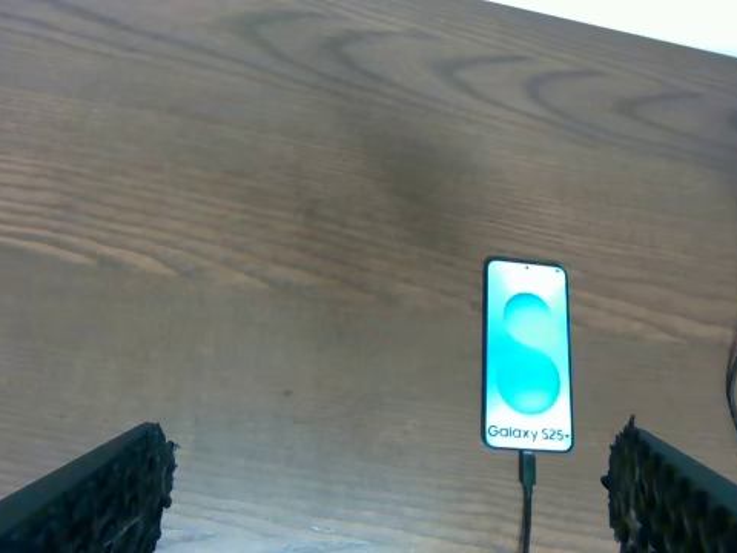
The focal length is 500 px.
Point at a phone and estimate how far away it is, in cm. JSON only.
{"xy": [525, 413], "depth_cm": 40.0}
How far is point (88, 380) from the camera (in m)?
0.36
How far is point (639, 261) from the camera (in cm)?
46.9
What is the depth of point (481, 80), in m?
0.50
